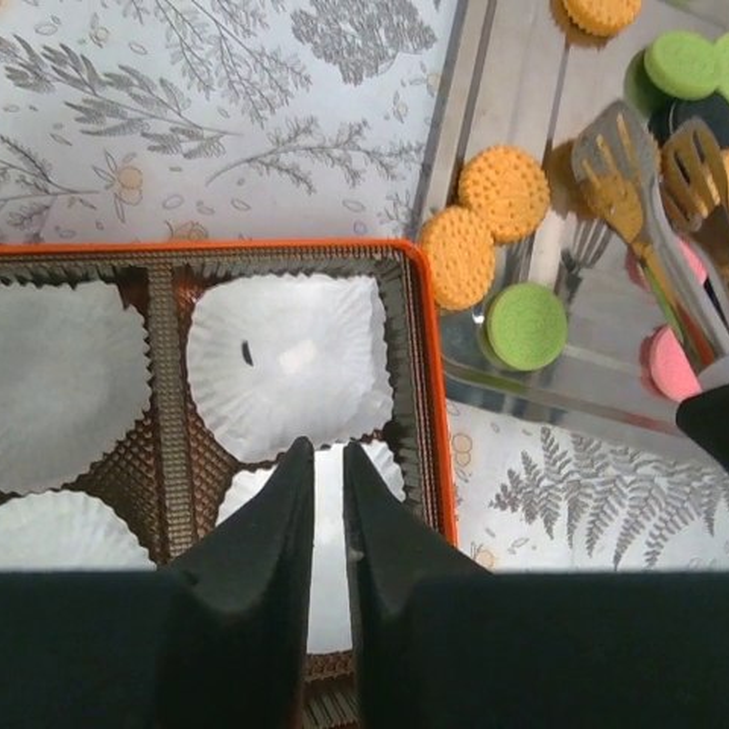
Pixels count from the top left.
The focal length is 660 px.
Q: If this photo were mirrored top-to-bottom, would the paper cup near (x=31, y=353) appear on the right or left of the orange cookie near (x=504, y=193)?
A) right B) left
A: B) left
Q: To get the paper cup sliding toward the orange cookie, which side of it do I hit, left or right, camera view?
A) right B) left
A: B) left
